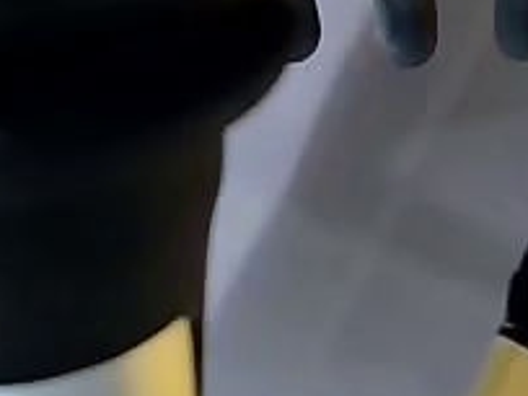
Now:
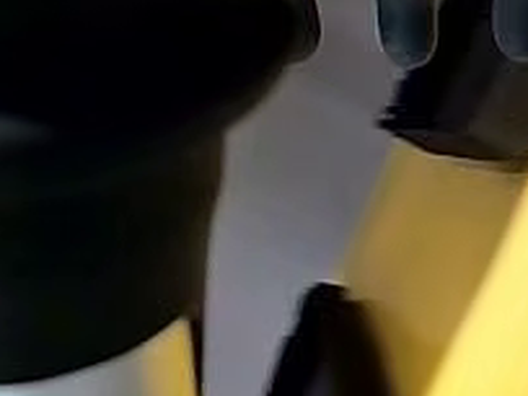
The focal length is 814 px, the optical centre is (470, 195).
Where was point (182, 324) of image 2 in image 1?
on the gripper
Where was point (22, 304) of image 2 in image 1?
on the gripper
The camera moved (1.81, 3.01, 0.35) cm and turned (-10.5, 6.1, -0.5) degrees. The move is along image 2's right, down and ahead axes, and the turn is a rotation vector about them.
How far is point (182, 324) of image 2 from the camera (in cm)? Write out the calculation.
In image 1: it moves with the camera, so can't triangulate
Estimated depth ≈ 7.3 cm
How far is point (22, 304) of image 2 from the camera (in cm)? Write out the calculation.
In image 1: it moves with the camera, so can't triangulate
Estimated depth ≈ 6.1 cm
